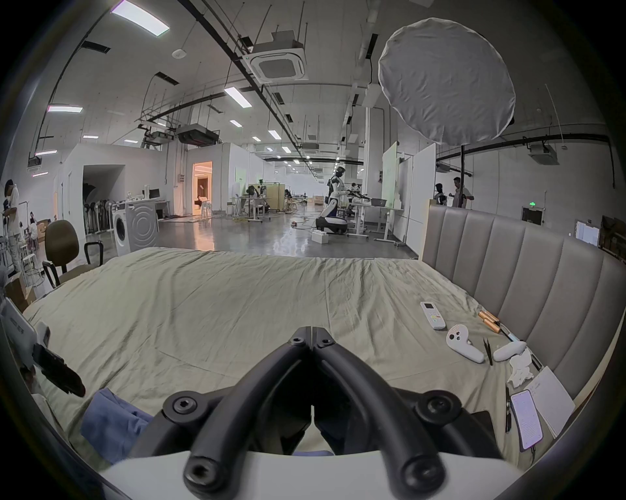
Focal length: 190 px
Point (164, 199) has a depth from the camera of 553.1 cm.
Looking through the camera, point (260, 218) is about 571.7 cm away.
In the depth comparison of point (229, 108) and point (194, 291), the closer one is point (194, 291).
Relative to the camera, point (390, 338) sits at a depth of 41.7 cm.
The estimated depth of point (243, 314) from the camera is 48.9 cm.
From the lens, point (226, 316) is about 47.0 cm away.
